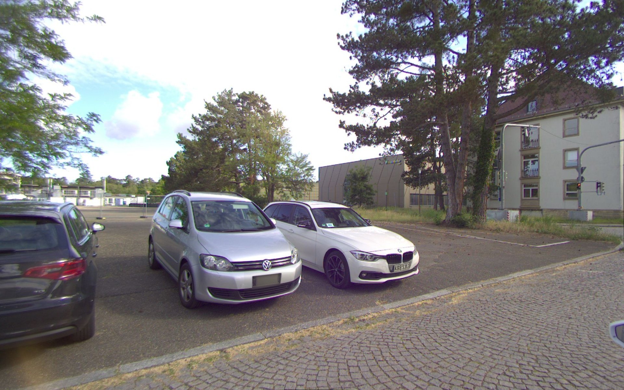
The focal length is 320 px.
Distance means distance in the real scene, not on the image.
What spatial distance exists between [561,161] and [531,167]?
6.27 metres

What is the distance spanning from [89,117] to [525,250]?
14.2 meters

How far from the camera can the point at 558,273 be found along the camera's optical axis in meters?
7.15

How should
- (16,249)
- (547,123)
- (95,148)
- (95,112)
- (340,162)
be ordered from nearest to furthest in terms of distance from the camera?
(16,249)
(95,112)
(95,148)
(547,123)
(340,162)

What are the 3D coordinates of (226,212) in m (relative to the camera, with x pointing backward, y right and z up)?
(-6.45, -1.77, -0.28)

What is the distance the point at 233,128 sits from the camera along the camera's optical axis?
49.0 metres

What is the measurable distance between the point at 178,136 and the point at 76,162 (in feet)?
112

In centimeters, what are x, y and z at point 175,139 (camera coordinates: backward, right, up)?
(-4679, -2023, 817)

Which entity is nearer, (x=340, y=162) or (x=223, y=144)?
(x=223, y=144)

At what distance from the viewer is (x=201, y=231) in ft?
15.2

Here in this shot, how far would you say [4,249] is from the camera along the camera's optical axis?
2812 millimetres

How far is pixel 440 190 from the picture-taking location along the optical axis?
47571mm

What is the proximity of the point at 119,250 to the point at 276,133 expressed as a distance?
38.6 metres

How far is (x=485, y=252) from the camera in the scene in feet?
30.8

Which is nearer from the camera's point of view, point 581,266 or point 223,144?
point 581,266

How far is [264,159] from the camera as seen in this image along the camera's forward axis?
140 feet

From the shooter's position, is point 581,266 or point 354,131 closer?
point 581,266

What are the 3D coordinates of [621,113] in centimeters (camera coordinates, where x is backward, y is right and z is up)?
(-3442, 3300, 870)

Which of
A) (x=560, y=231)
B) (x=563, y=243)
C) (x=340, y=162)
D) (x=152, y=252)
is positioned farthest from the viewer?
(x=340, y=162)

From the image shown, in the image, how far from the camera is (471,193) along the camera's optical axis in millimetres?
18465

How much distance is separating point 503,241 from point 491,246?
1.61m

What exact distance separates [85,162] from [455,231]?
16.4 meters

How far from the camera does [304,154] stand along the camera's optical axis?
44.0m
